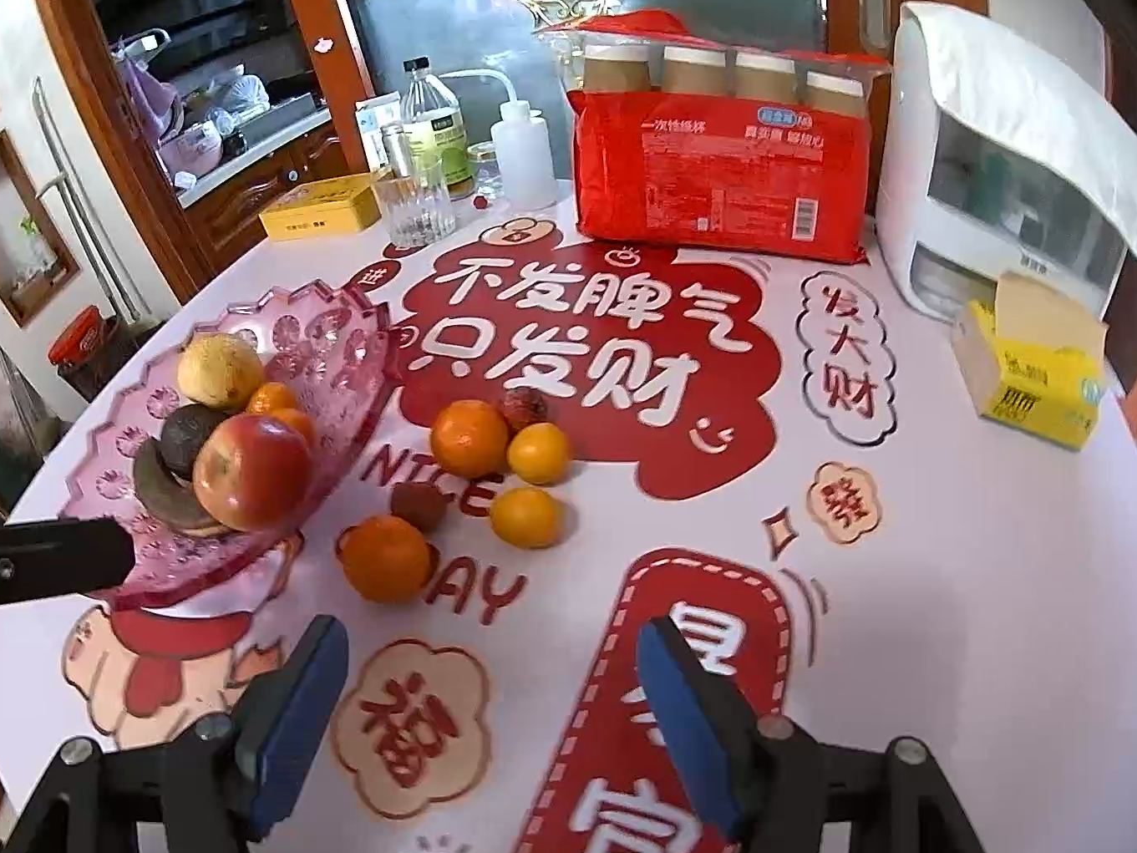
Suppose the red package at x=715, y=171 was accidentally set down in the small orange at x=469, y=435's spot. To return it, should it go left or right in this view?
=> Right.
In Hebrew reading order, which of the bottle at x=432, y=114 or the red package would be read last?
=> The bottle.
